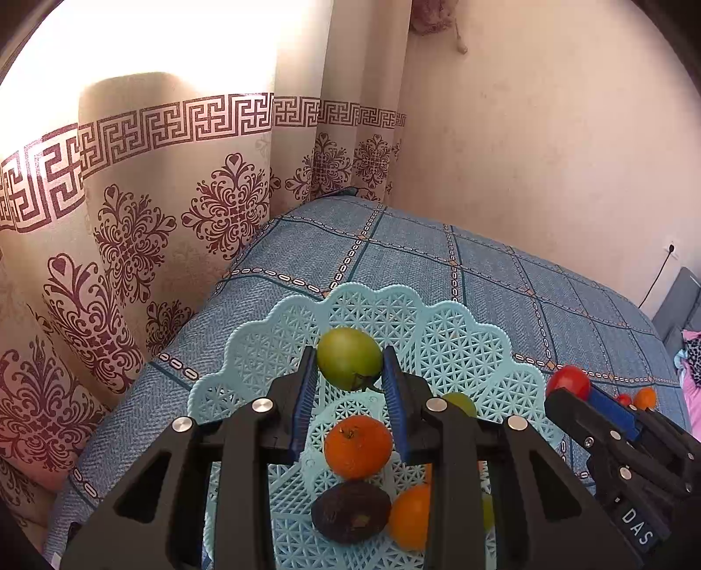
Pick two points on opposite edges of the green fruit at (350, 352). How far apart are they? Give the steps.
Physical size ≈ 2.7 cm
Edges: (341, 390), (357, 329)
Size in pixels = √((357 - 341)² + (390 - 329)²) = 63 px
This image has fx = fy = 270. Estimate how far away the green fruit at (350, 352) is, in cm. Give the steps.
Depth = focal length × physical size / size in pixels = 270 × 2.7 / 63 = 11.6 cm
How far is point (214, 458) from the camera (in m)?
0.065
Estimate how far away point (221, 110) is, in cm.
21.3
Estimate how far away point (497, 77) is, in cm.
64.7
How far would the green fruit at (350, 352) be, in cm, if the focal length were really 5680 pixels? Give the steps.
Depth = focal length × physical size / size in pixels = 5680 × 2.7 / 63 = 243.4 cm
